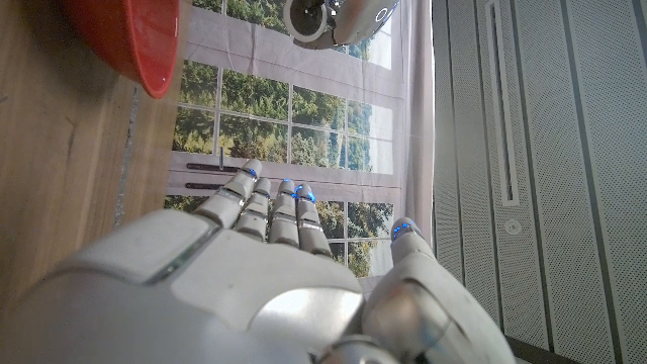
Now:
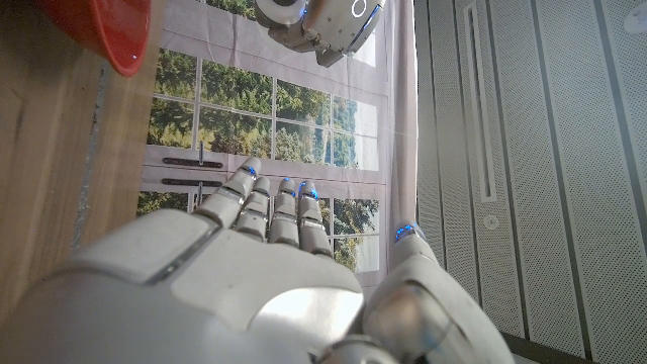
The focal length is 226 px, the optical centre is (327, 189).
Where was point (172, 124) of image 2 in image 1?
[195, 132]
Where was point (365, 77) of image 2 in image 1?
[380, 80]
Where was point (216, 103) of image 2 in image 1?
[236, 110]
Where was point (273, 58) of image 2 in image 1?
[289, 64]
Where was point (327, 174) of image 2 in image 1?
[341, 178]
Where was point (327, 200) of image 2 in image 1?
[341, 204]
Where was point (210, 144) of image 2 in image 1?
[230, 149]
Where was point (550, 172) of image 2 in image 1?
[579, 175]
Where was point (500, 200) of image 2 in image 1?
[523, 204]
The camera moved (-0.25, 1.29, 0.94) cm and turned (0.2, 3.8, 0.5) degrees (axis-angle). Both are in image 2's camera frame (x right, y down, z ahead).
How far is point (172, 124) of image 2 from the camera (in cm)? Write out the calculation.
Match in image 1: (195, 132)
Lens distortion: small
With the camera's turn undone = (195, 132) rotated by (-0.2, -3.8, -0.5) degrees = (174, 132)
Disparity in y = 132 - 124 = 8 px, too small to triangulate
Depth by eye ≈ 54.6 cm
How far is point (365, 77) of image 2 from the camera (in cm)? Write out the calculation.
Match in image 1: (380, 80)
Lens distortion: small, but non-square pixels can throw off triangulation
Depth by eye ≈ 85.2 cm
